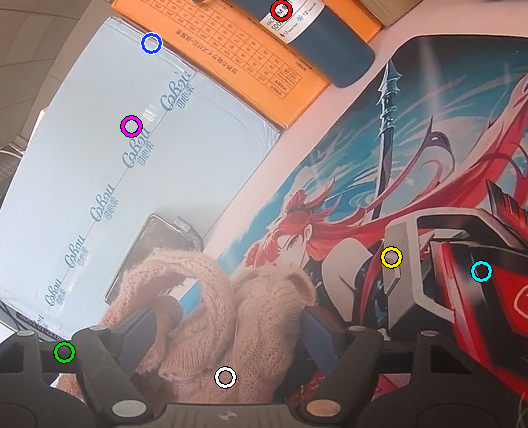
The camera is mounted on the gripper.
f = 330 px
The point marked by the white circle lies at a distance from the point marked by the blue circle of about 38.1 centimeters.
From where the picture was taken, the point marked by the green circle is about 7.7 centimeters away.
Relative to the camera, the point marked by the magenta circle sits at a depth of 38.1 centimeters.
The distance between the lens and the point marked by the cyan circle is 11.3 centimeters.
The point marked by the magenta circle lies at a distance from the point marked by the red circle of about 22.8 centimeters.
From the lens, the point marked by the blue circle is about 35.4 centimeters away.
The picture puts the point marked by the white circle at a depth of 13.2 centimeters.
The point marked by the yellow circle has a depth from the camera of 16.1 centimeters.
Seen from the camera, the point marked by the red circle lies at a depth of 29.2 centimeters.
